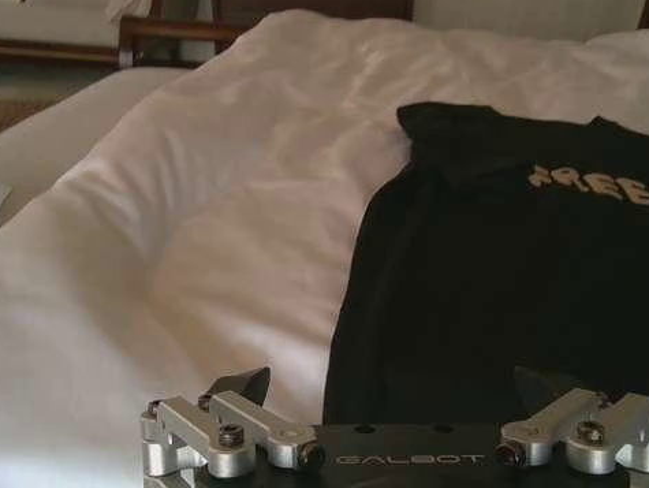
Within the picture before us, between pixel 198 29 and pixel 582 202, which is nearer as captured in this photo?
pixel 582 202

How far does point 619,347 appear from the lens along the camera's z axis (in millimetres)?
324

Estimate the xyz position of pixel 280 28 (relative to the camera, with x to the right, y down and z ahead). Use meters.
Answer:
(-0.111, -0.559, 1.414)

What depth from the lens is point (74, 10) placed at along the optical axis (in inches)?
127.45

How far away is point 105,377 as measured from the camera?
10.70 inches

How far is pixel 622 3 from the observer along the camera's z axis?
3.40 m

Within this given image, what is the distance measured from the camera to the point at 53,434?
248mm

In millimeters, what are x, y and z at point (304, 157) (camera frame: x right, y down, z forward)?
(-21, -93, 586)

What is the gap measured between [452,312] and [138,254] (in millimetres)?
236

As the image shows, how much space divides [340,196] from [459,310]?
18.9 centimetres

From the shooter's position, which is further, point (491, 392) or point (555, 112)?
point (555, 112)

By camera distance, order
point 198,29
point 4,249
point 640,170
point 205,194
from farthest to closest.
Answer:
point 198,29
point 640,170
point 205,194
point 4,249

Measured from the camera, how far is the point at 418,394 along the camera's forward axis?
0.949ft

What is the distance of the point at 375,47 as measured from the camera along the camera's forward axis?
1267 millimetres

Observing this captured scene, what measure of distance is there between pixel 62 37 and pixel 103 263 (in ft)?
10.31

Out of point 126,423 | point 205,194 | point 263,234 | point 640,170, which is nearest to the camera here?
point 126,423

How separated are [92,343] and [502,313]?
0.807 ft

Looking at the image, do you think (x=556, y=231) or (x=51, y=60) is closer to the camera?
(x=556, y=231)

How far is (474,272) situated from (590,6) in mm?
3794

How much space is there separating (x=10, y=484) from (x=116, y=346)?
7.6 cm

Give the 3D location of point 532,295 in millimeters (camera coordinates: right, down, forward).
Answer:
(146, 37, 369)

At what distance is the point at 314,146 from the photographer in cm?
61.9

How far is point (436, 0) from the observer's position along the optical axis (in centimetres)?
347.9
